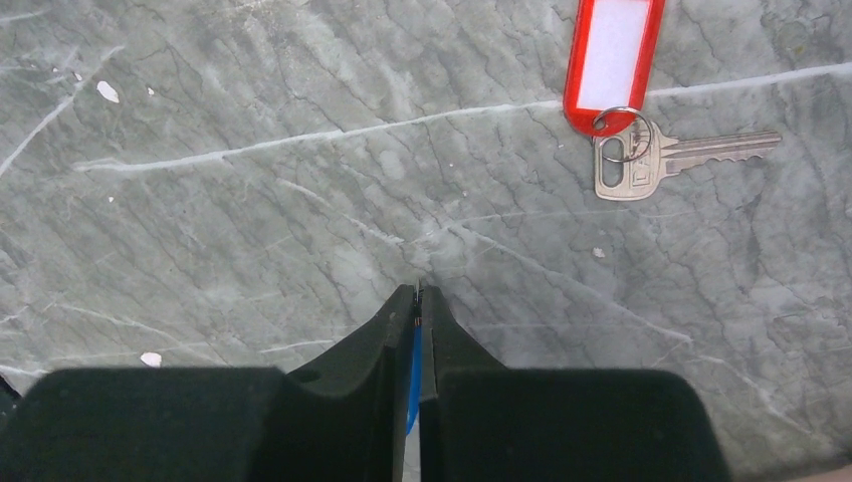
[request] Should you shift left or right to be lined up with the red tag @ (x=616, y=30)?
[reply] right
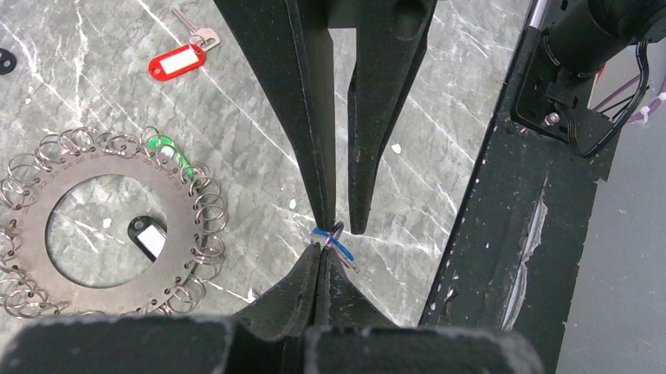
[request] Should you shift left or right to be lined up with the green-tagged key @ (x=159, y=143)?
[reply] left
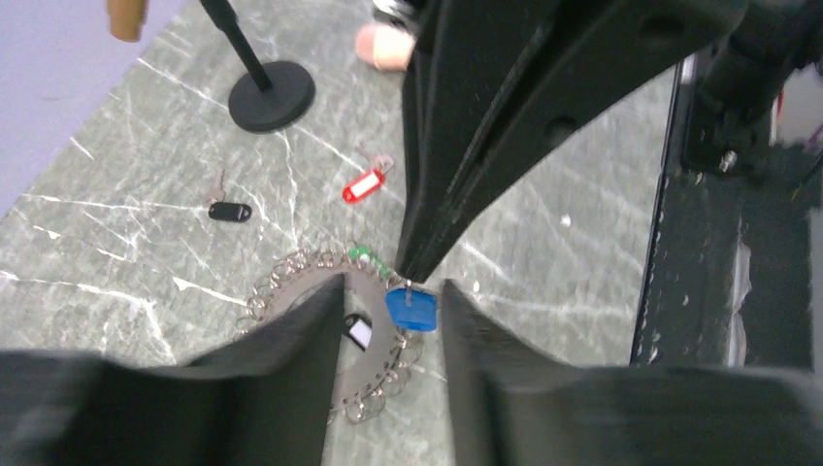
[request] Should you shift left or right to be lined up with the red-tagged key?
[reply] left
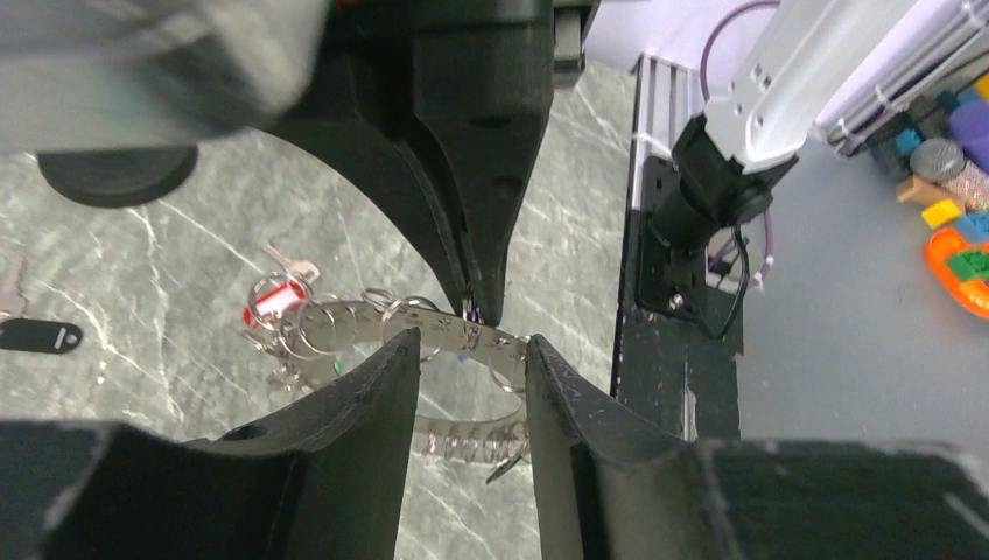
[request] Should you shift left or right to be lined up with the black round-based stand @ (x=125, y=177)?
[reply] left
